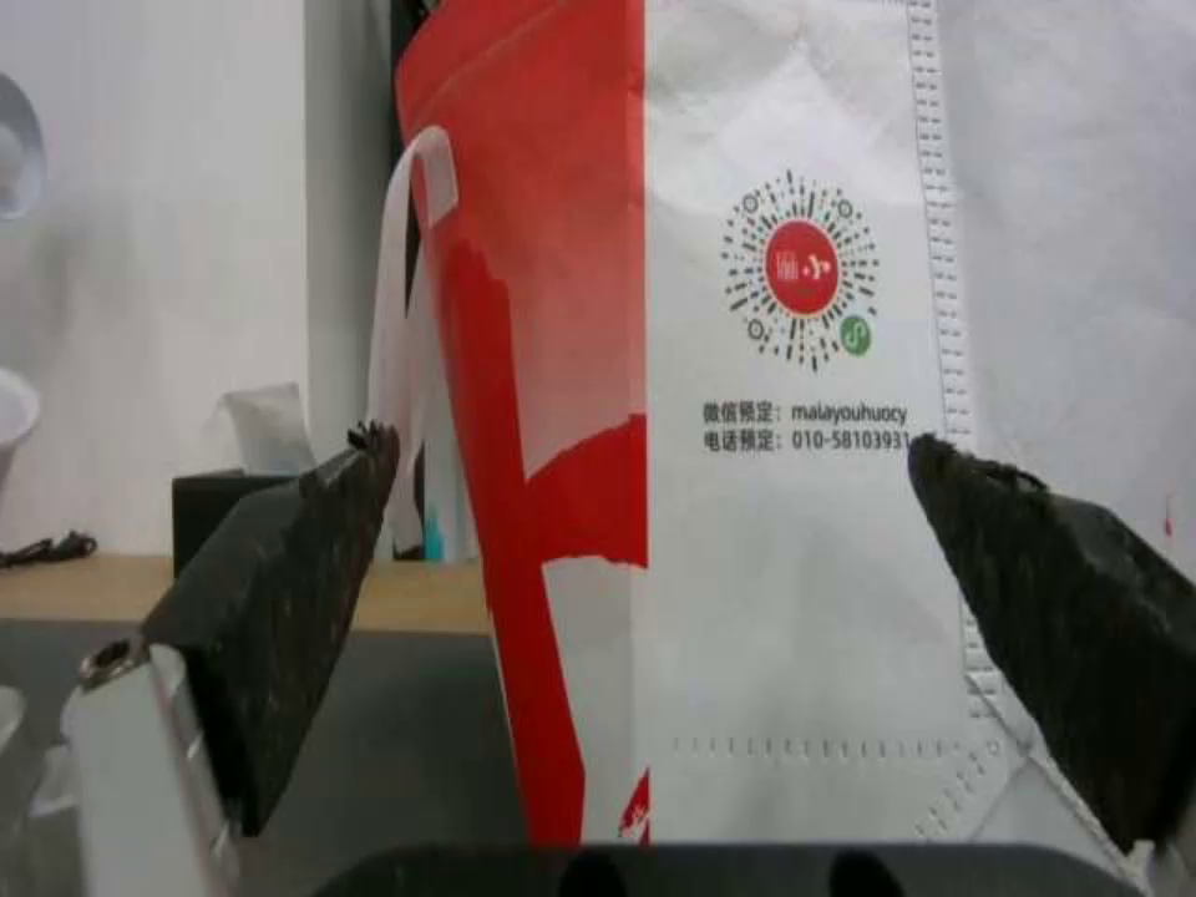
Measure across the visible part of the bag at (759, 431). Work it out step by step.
True span ~ 16.8 cm
Edge pixels: (468, 489), (968, 390)
Span in the image = sqrt((968 - 468)**2 + (489 - 390)**2) = 510 px
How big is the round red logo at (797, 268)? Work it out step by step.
True span ~ 2.2 cm
Edge pixels: (766, 268), (839, 268)
Span in the image = 839 - 766 = 73 px
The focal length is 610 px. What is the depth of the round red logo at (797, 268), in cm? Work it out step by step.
Depth = focal length * true span / span in the image = 610 * 2.2 / 73 = 18.4 cm
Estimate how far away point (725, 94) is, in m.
0.19
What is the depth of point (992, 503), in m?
0.10
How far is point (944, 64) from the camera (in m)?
0.19
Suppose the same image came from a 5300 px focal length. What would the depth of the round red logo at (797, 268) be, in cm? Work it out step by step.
Depth = focal length * true span / span in the image = 5300 * 2.2 / 73 = 159.7 cm
